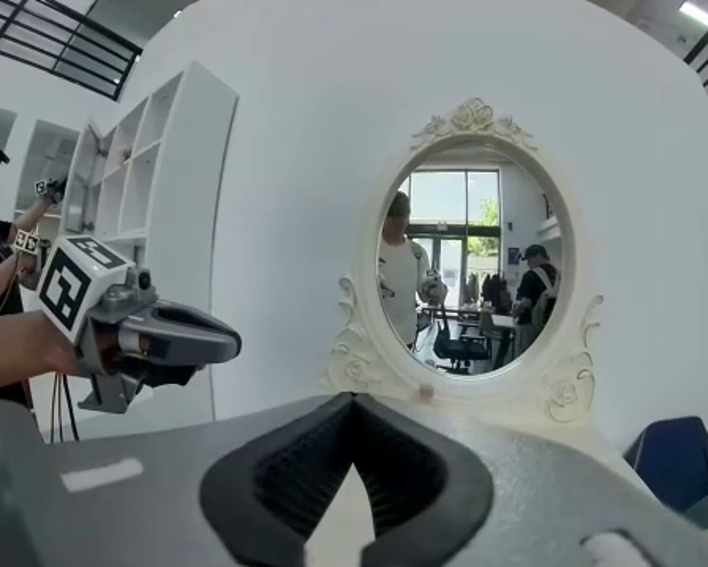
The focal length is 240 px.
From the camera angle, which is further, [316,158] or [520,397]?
[316,158]

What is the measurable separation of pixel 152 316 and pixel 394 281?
49.4cm

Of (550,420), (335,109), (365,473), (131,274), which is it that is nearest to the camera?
(365,473)

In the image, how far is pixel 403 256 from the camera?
584 millimetres

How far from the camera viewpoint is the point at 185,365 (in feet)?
0.621

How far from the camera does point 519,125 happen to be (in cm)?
43.1

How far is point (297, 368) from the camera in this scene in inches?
26.01

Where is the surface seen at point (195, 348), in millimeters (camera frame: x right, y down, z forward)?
(-131, 54, 173)

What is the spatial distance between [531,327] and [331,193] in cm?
61.4

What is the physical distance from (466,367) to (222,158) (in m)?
1.070

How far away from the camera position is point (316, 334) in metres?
0.636

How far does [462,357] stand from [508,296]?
18.8cm

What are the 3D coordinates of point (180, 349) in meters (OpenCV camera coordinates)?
(-0.142, 0.055, 0.167)

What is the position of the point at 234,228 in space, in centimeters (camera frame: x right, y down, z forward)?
(-41.3, -19.1, 76.5)

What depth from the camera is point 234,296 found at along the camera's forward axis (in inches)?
30.02

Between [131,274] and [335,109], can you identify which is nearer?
[131,274]

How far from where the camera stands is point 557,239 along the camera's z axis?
1.515 ft

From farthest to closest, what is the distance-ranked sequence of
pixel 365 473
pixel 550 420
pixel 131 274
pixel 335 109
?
pixel 335 109 > pixel 550 420 > pixel 131 274 > pixel 365 473

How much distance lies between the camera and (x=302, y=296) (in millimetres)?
653

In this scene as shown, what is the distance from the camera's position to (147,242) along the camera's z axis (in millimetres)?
561

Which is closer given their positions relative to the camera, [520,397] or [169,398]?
[520,397]

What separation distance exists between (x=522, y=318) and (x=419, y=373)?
28.3 centimetres

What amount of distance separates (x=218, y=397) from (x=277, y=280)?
553 mm
